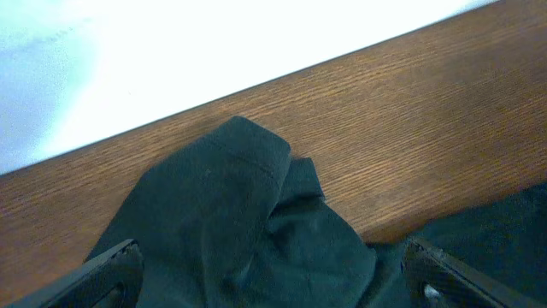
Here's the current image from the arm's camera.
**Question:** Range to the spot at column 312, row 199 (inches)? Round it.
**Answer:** Roughly 7 in from the viewpoint.

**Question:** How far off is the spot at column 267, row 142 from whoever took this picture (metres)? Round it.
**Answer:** The spot at column 267, row 142 sits about 0.19 m away.

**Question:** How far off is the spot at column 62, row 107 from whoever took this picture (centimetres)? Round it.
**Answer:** The camera is 17 cm from the spot at column 62, row 107.

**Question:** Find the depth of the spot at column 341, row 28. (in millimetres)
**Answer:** I'd estimate 198 mm.

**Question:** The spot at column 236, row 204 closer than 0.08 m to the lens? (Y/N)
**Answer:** N

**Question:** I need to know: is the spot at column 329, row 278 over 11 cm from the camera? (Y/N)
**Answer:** Y

